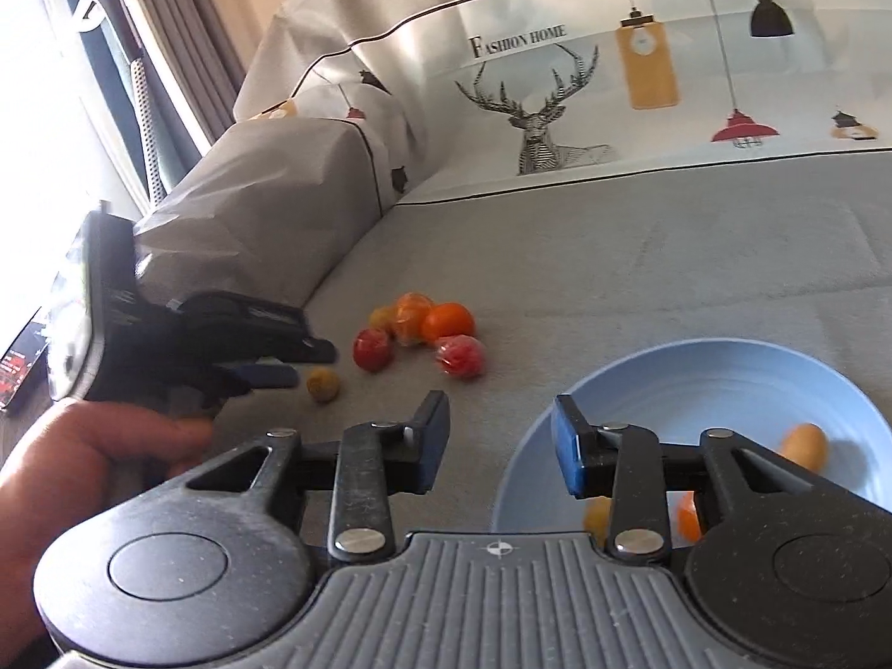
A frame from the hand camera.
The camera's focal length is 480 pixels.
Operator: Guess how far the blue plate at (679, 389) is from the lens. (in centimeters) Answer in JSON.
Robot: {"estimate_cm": 25.1}
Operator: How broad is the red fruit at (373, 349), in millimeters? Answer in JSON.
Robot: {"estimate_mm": 31}
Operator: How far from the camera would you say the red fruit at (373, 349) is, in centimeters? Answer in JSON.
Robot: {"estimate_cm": 35.2}
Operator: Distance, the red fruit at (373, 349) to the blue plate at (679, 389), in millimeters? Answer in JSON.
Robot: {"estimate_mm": 221}
